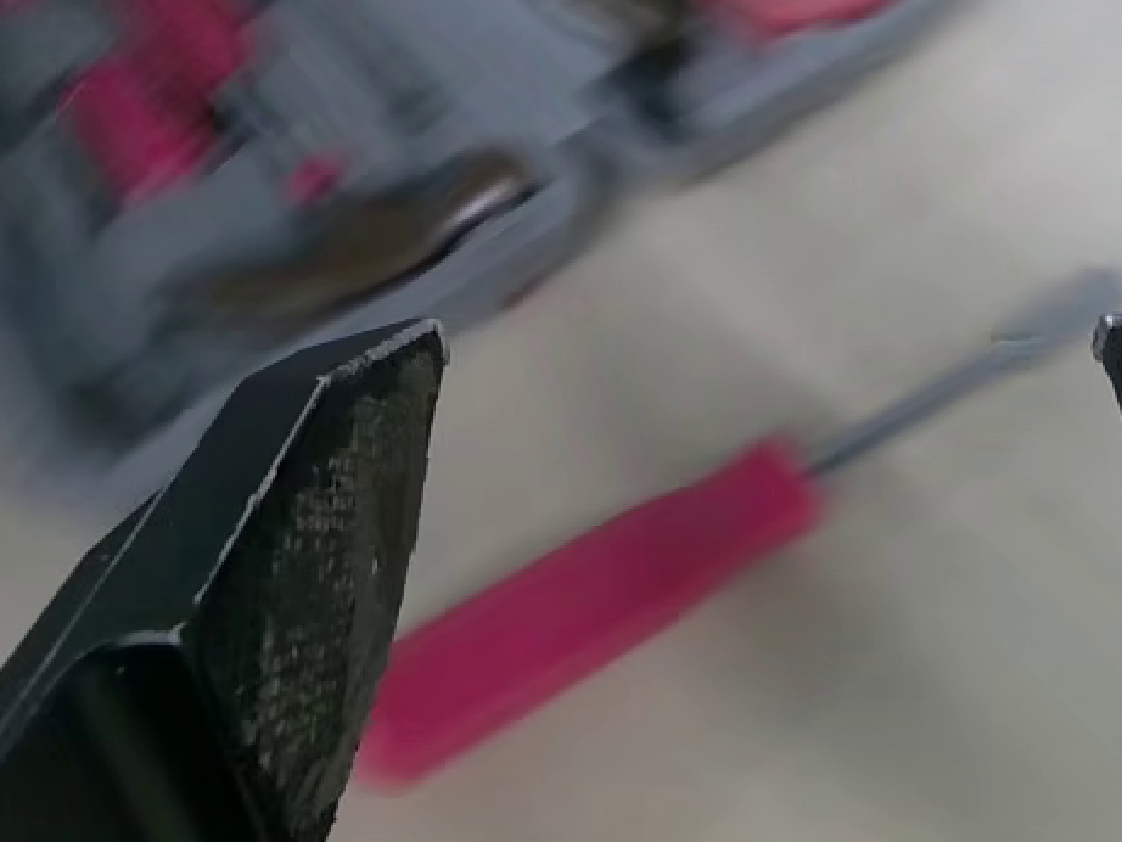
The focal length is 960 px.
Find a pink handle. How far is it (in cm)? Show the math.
Position in the image: (519, 643)
Edge pixels: (543, 557), (607, 663)
Apparent span = √((607 - 543)² + (663 - 557)²) = 124 px
Physical span ≈ 2.1 cm
Distance = focal length · physical span / apparent span = 960 · 2.1 / 124 = 16.3 cm
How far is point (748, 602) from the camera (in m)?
0.172
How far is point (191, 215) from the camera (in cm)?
20.7
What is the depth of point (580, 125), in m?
0.219
